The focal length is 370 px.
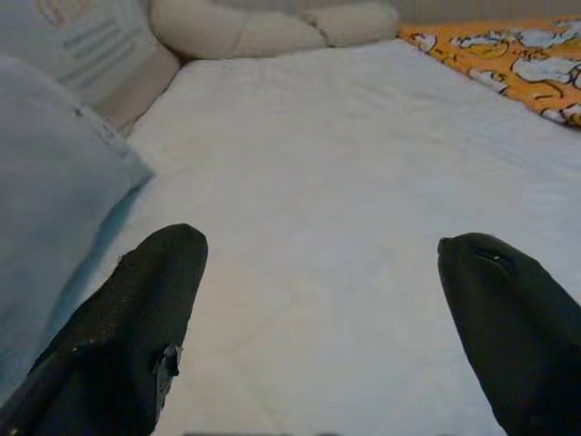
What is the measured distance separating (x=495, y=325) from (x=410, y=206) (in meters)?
0.40

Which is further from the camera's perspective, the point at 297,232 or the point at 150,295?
the point at 297,232

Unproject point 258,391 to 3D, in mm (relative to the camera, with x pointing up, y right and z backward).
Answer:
(-137, -30, -293)

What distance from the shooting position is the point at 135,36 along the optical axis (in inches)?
32.89

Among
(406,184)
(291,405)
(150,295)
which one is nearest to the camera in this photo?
(150,295)

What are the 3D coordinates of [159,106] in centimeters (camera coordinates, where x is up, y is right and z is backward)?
(24.5, -30.1, -81.0)

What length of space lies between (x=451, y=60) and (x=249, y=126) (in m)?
0.55

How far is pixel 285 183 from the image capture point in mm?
523

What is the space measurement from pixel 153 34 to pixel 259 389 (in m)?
0.99

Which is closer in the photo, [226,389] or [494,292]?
[494,292]

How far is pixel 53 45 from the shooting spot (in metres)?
0.58

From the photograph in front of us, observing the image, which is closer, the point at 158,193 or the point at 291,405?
the point at 291,405

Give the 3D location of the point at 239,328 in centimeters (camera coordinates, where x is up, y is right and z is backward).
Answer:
(-10.0, -5.2, -33.5)

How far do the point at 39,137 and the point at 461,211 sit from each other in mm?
468

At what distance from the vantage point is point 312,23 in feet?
3.56

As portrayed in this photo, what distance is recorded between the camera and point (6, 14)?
1.680 feet

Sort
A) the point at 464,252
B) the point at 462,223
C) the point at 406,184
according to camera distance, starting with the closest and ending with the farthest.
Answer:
the point at 464,252 → the point at 462,223 → the point at 406,184

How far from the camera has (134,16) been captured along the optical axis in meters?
0.86

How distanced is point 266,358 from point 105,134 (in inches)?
13.52

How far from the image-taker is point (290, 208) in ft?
1.56

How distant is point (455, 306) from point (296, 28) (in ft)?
3.68

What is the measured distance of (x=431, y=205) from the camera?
0.46 metres

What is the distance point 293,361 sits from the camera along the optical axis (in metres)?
0.31
